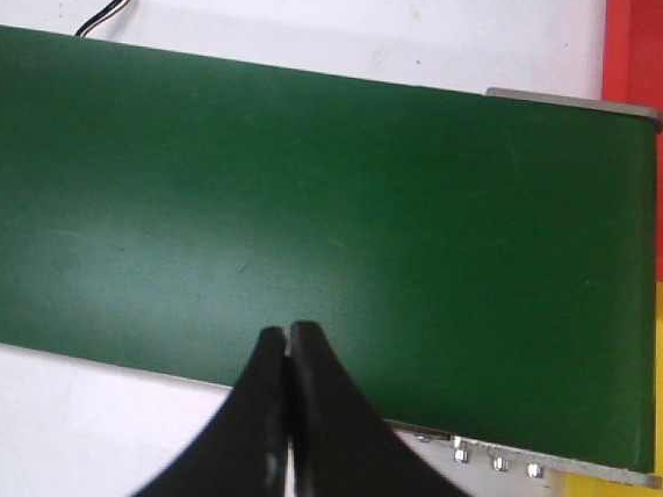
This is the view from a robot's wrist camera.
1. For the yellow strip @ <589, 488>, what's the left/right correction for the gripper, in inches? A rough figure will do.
right: 5 in
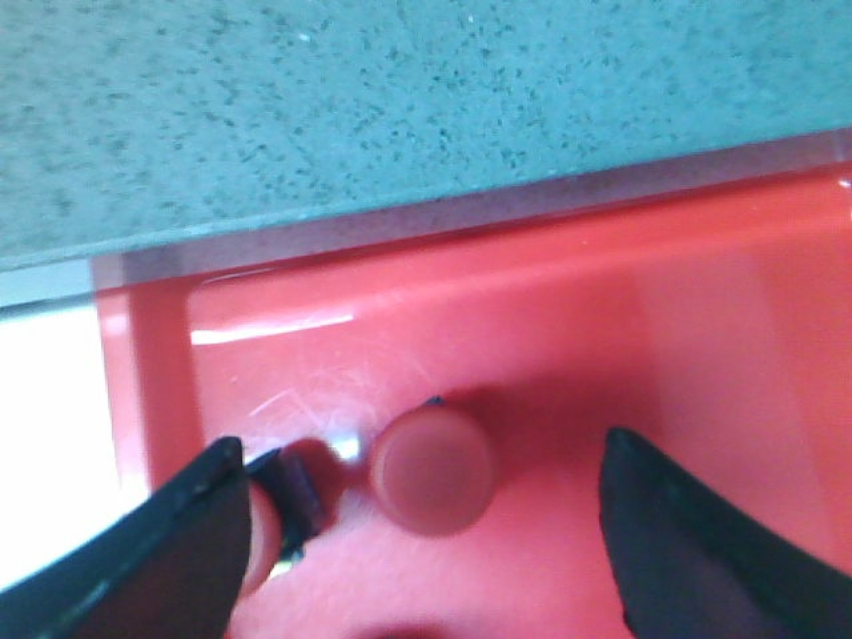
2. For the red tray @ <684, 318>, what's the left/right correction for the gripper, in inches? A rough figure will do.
right: 4 in
